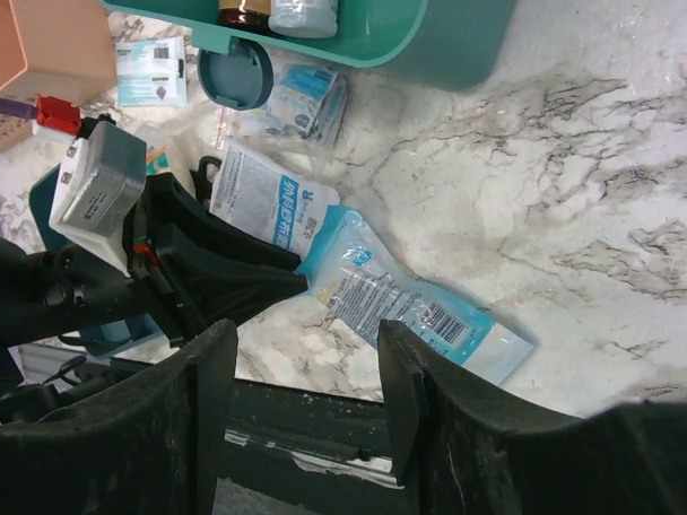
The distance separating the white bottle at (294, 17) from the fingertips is 22.0 cm.
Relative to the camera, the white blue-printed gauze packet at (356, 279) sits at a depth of 31.3 cm.
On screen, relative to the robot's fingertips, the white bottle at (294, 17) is higher.
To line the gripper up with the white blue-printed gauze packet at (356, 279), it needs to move 2.9 cm to the right.
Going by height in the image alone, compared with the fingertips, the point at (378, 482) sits lower.
